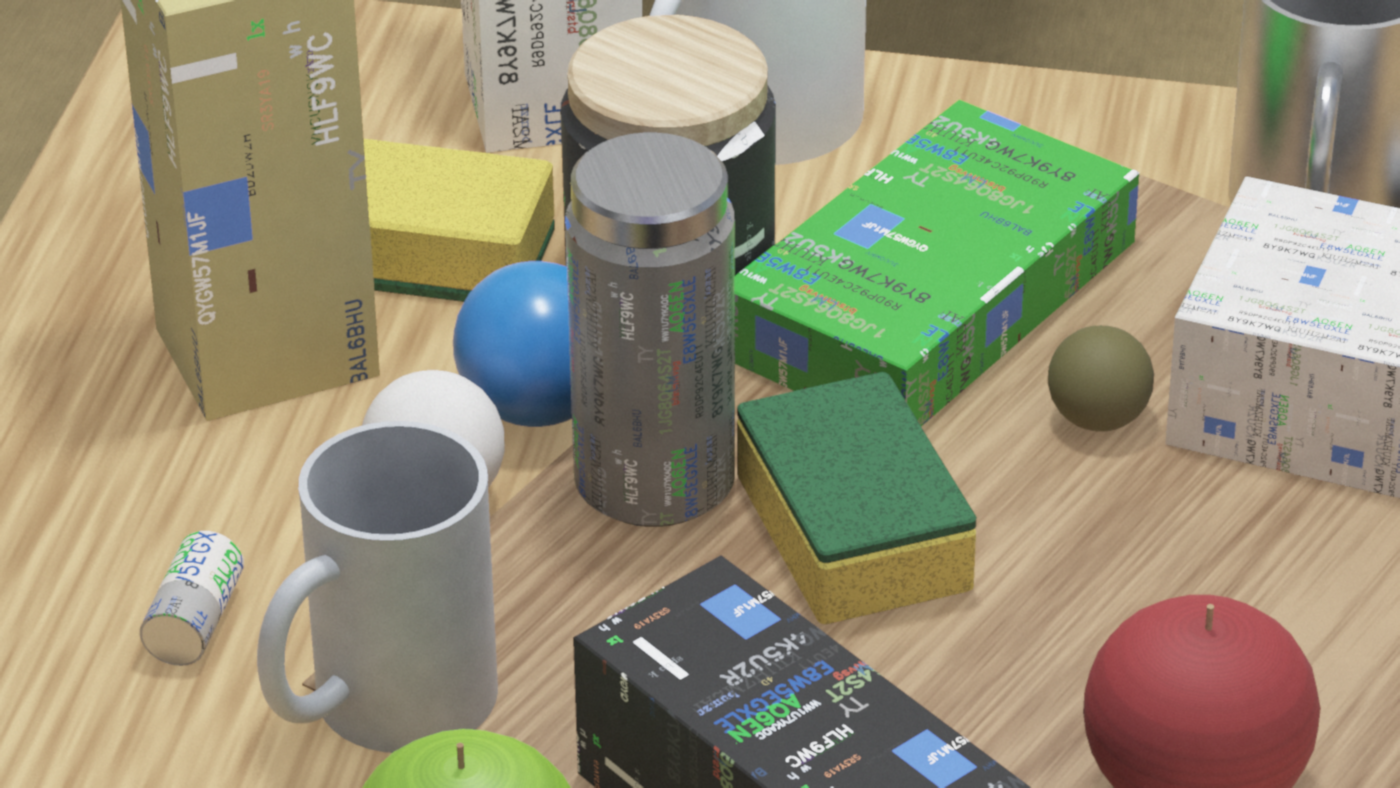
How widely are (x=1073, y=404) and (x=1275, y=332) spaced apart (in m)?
0.088

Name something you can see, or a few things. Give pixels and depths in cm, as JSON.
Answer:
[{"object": "sponge", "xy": [855, 498], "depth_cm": 161.1}, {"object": "ball", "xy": [518, 343], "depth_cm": 166.3}]

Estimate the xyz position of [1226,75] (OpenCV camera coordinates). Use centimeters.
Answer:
(38.8, -23.4, 310.4)

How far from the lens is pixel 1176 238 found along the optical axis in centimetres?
180.7

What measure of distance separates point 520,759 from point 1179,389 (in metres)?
0.363

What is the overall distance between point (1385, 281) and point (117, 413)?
1.686 feet

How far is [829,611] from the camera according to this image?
160.4 cm

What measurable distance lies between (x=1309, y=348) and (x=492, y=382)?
12.64 inches

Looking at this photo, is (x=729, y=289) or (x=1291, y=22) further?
(x=1291, y=22)

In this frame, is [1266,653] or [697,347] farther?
[697,347]

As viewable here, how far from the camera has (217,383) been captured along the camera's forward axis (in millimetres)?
1704

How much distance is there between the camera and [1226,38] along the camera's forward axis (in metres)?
3.143

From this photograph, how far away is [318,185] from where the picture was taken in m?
1.668

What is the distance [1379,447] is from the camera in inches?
65.16

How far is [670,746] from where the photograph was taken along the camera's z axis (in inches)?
58.30

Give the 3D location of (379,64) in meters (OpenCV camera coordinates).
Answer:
(-0.146, -0.150, 1.920)

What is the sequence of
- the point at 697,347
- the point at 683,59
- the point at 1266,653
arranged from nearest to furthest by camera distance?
the point at 1266,653, the point at 697,347, the point at 683,59

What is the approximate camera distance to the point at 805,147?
185.3 centimetres
